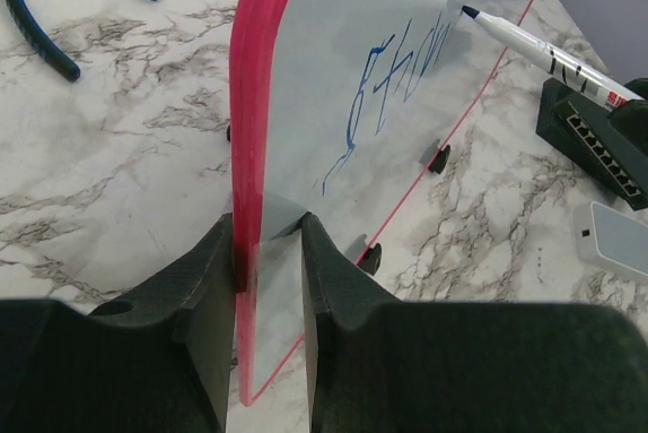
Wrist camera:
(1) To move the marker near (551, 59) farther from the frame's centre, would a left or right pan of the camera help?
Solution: left
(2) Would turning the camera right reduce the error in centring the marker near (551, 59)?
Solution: yes
